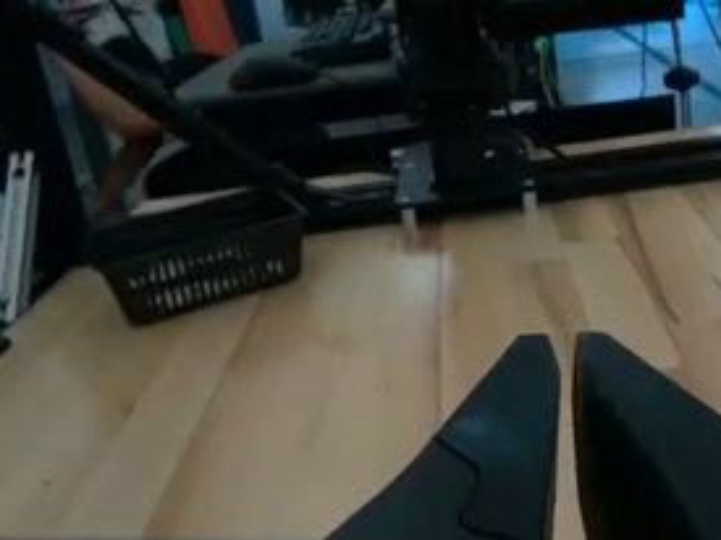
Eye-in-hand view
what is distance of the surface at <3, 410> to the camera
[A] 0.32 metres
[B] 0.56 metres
[B] 0.56 metres
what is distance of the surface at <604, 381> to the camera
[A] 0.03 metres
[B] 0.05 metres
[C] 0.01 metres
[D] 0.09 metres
[D] 0.09 metres
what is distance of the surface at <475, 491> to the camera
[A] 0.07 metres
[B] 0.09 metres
[A] 0.07 metres
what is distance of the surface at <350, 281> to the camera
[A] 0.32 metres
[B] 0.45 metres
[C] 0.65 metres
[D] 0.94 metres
[C] 0.65 metres
